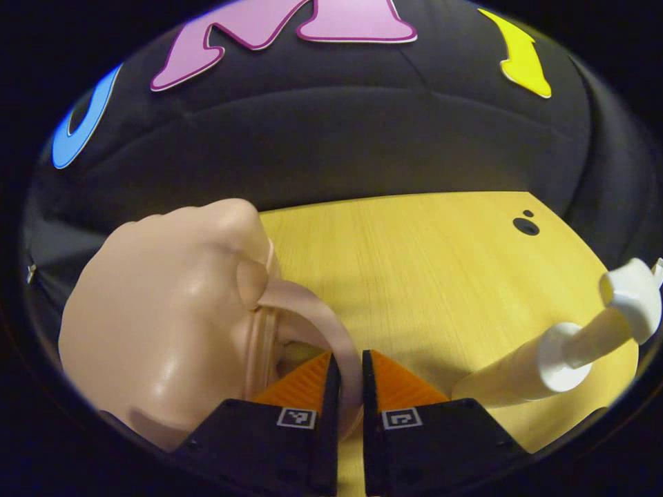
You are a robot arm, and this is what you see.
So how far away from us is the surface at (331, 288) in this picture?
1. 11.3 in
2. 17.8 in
1
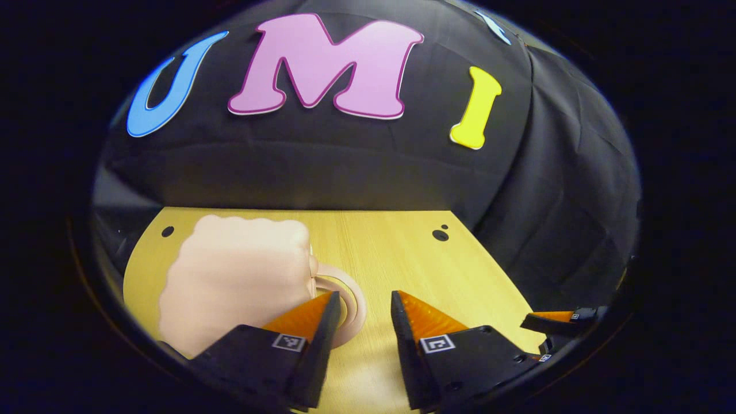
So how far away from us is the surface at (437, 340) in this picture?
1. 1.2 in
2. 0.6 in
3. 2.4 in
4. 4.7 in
3
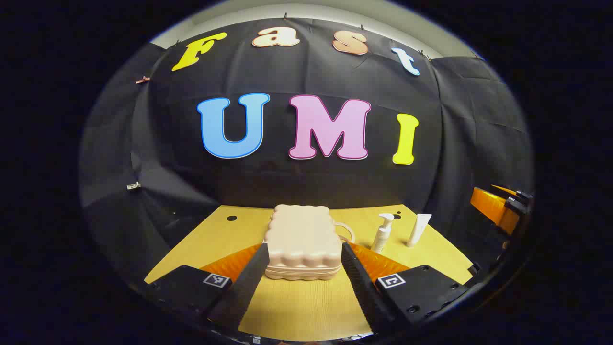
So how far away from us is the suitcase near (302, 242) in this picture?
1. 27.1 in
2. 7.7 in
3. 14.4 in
3
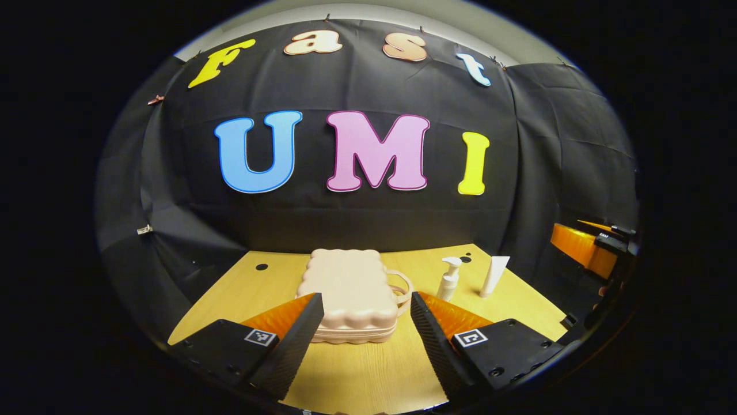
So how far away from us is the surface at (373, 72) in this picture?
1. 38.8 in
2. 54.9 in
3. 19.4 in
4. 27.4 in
3
